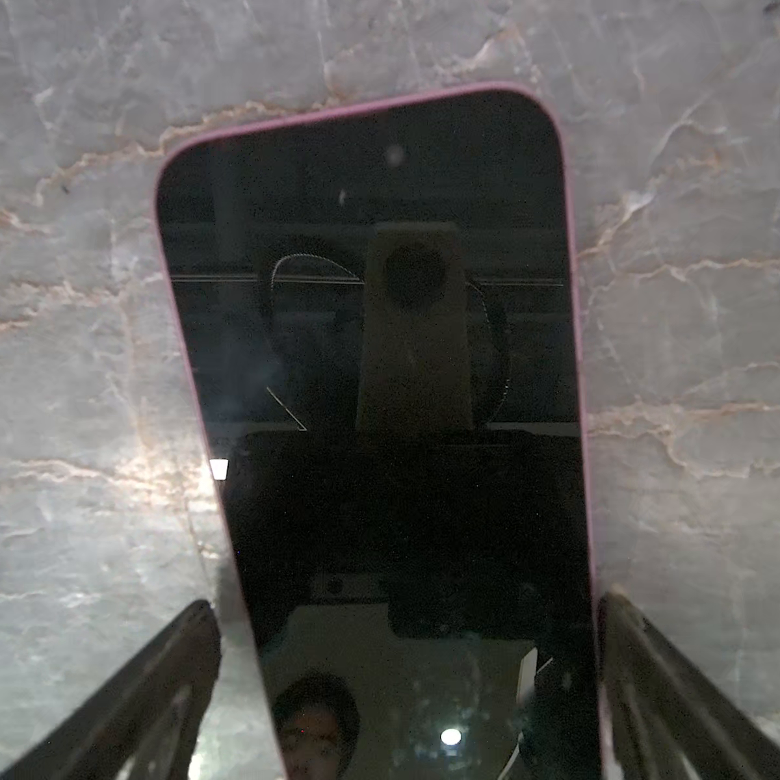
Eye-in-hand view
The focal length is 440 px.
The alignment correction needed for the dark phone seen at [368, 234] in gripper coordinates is 0.005 m to the left and 0.072 m up.
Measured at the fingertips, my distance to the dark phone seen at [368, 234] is 0.076 m.
